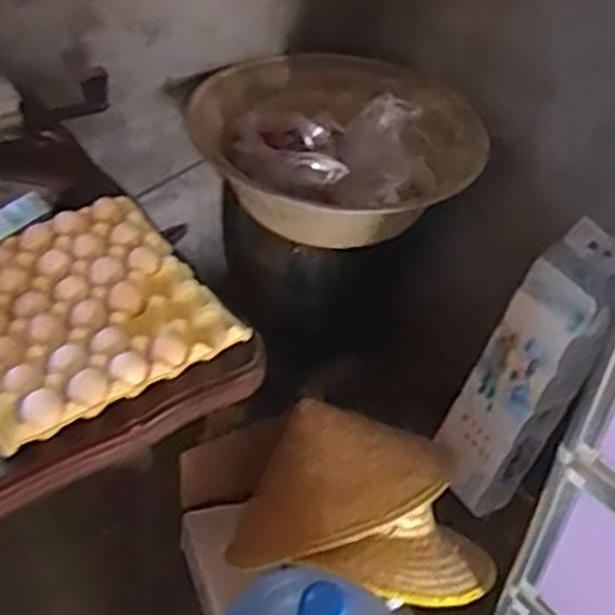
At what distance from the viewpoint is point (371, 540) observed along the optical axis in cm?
133.7

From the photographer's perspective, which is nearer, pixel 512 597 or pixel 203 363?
pixel 203 363

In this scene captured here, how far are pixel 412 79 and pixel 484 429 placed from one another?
0.769m

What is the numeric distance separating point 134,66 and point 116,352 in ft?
2.843

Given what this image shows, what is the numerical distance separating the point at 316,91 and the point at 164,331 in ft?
3.099

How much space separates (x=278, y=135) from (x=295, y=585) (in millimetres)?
838

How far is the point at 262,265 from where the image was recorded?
1823 mm

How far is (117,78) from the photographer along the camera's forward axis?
1637 mm

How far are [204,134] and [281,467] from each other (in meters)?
0.686

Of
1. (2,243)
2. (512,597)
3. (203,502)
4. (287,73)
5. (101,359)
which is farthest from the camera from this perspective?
(287,73)

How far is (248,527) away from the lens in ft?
4.710

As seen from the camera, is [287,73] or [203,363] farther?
[287,73]

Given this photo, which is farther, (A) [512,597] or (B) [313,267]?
(B) [313,267]

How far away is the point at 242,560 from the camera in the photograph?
4.656 ft

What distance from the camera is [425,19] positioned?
1.765m

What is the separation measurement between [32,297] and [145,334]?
0.497ft

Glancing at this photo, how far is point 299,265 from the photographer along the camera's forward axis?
179.5 cm

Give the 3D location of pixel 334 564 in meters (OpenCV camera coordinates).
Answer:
(0.043, 0.368, 1.294)

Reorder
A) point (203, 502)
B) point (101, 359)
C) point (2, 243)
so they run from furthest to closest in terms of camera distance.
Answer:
point (203, 502)
point (2, 243)
point (101, 359)

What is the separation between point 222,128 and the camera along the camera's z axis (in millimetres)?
1687

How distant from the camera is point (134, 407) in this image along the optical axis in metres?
0.967

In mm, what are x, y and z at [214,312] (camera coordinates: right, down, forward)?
(-112, 1, 1027)

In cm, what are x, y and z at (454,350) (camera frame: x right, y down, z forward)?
(34.7, 9.1, 195.0)
